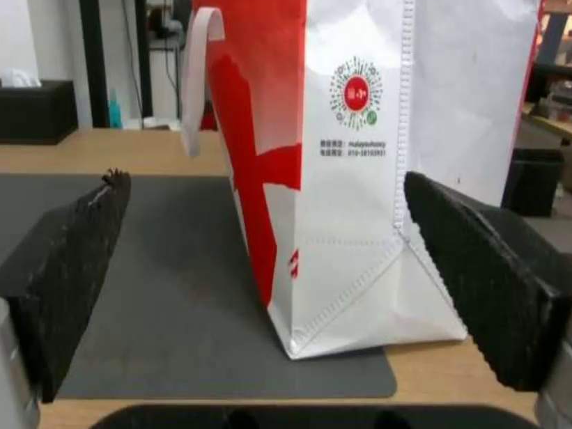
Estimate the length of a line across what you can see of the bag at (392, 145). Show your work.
Physical size ≈ 30.7 cm
Opposite edges: (185, 145), (511, 145)
Size in the image = 511 - 185 = 326 px
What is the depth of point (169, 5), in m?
2.368
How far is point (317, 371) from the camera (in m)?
0.342
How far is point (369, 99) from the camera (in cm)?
28.1
